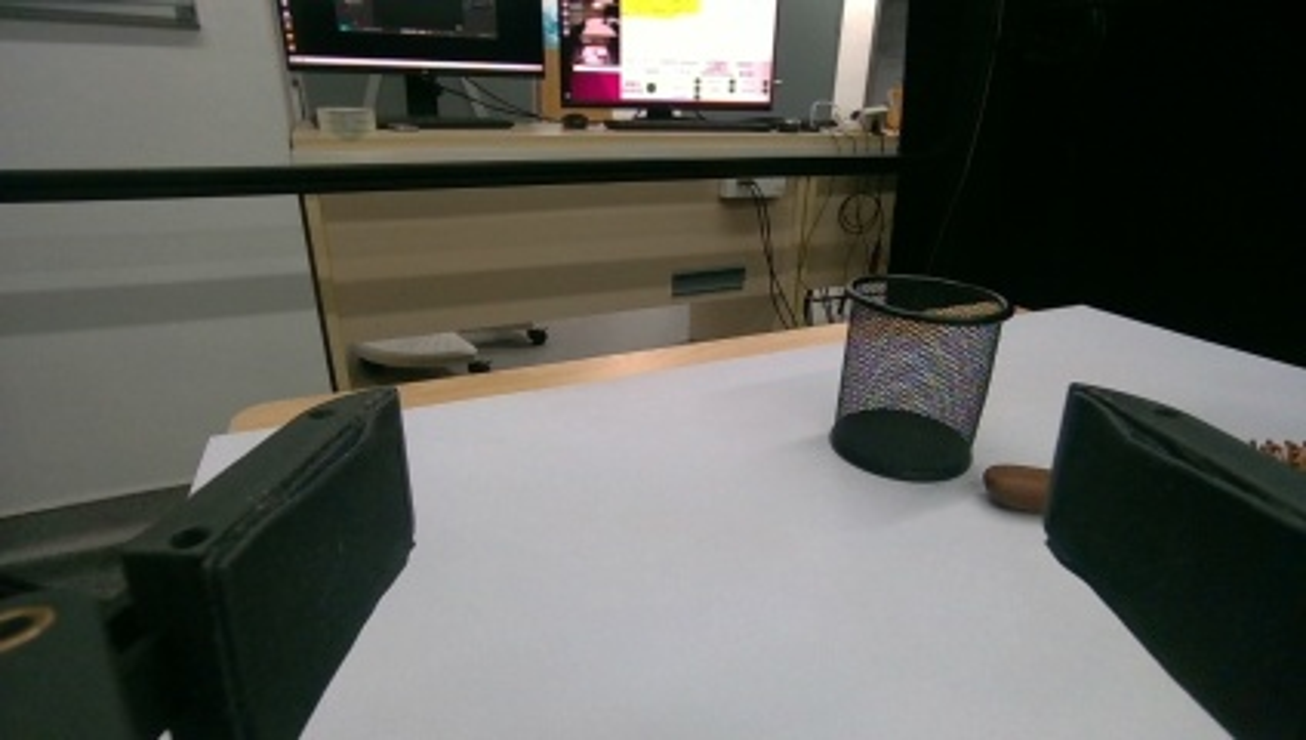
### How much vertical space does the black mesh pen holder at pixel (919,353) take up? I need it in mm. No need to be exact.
97 millimetres

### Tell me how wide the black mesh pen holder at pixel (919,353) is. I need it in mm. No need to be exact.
73 millimetres

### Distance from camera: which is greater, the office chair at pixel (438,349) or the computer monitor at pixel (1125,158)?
the office chair

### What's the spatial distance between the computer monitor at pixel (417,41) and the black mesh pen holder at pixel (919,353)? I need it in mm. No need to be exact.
1628 millimetres

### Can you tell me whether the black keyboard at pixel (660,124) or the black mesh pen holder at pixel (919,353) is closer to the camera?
the black mesh pen holder

